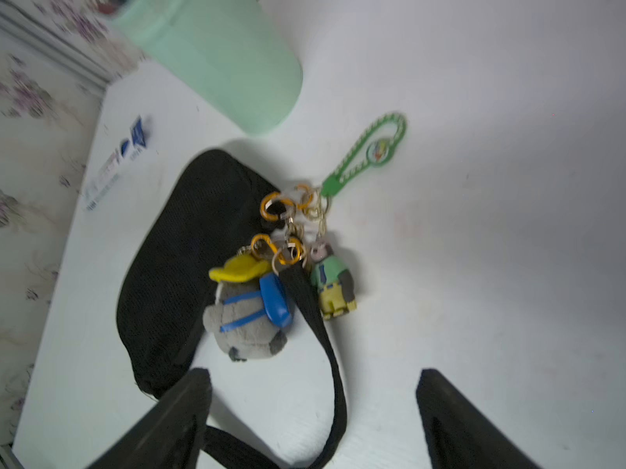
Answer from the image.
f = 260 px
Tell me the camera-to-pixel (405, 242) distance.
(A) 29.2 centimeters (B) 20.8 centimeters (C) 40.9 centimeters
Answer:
B
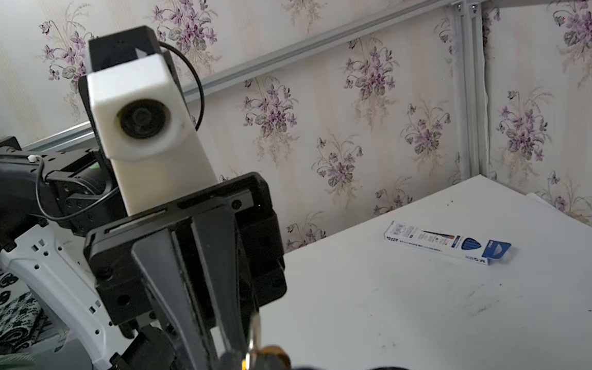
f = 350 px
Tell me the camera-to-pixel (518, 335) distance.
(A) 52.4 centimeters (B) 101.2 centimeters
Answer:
A
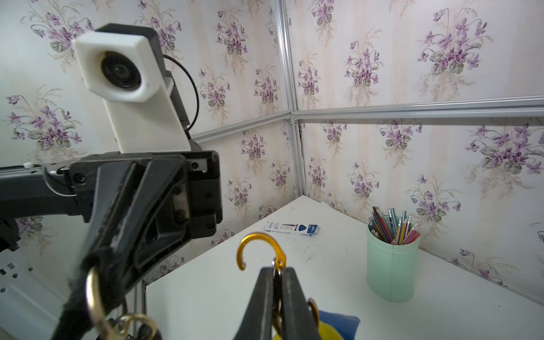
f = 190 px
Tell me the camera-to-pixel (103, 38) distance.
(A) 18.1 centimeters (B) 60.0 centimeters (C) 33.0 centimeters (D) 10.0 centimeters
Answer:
D
